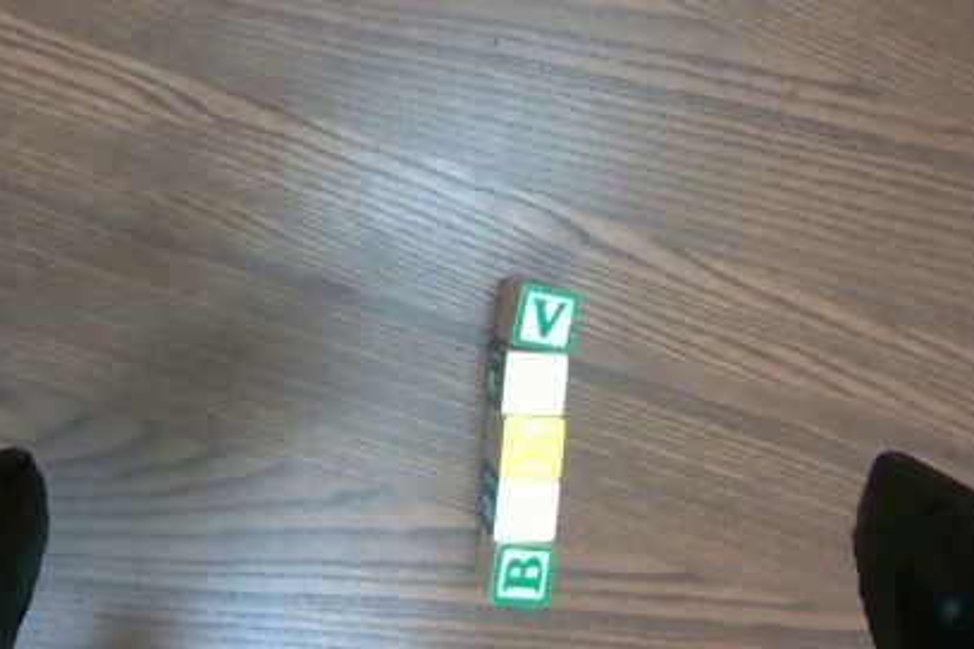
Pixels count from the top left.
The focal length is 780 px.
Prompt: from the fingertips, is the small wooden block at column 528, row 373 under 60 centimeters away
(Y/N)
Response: Y

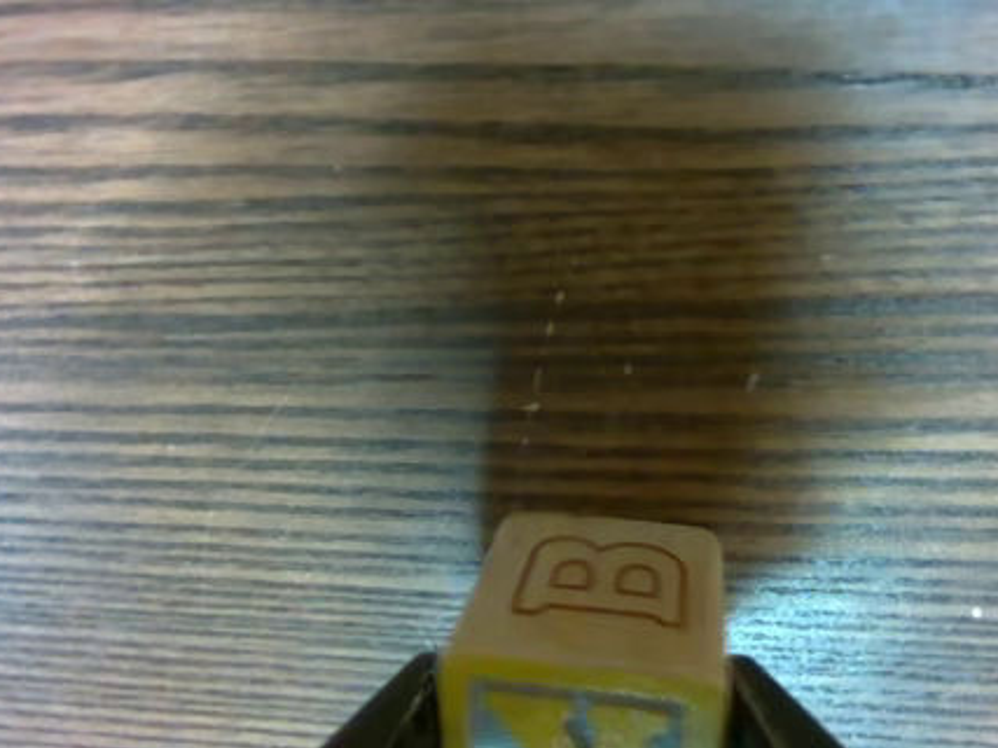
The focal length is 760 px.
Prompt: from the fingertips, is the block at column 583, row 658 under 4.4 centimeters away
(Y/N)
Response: Y

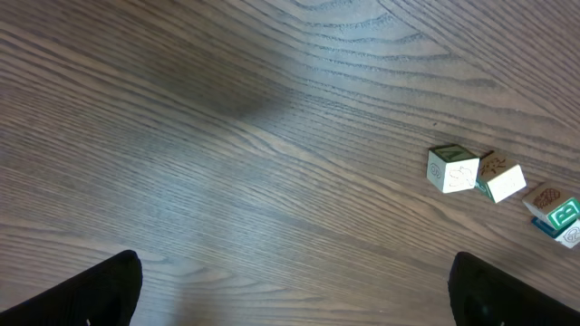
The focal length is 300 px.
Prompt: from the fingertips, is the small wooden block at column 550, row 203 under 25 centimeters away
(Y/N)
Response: N

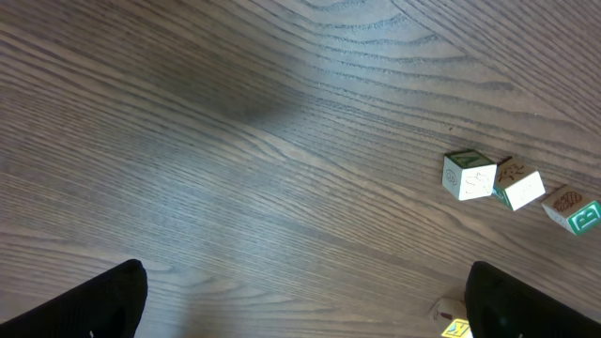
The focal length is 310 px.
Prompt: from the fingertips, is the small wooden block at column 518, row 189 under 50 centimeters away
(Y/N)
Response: Y

